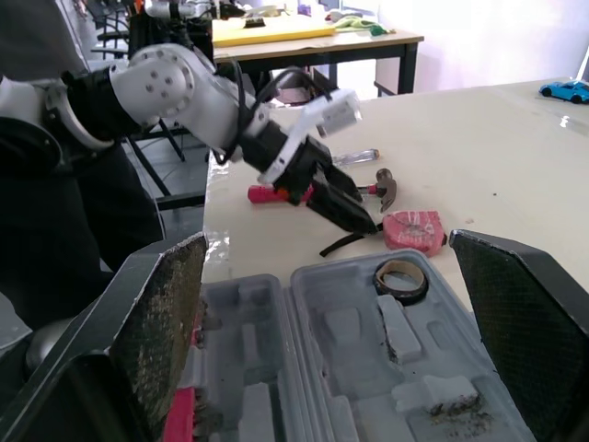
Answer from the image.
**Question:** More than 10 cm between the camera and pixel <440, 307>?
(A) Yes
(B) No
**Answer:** A

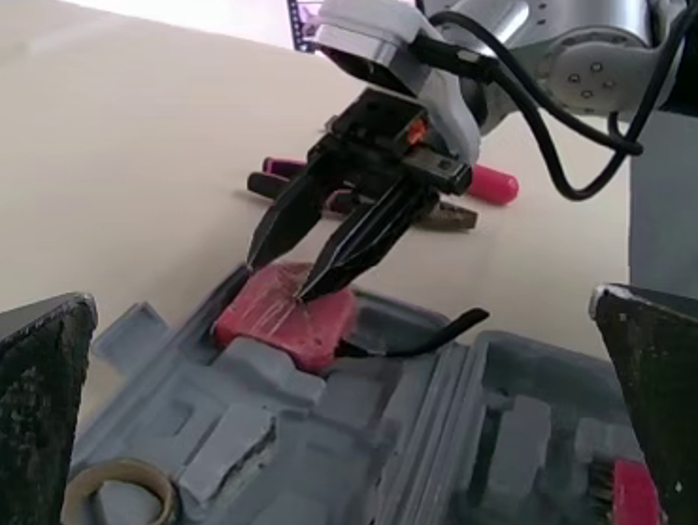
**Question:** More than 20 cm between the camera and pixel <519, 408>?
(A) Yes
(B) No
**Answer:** A

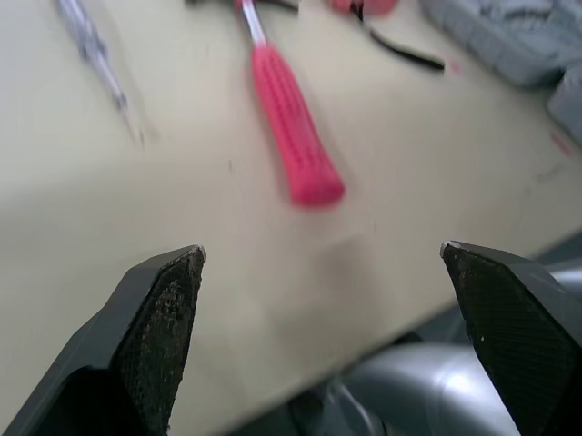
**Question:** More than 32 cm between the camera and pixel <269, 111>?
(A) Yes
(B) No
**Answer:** B

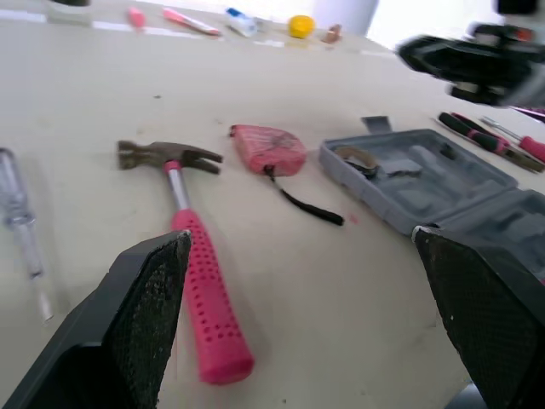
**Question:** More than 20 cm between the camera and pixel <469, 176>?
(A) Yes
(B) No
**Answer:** A

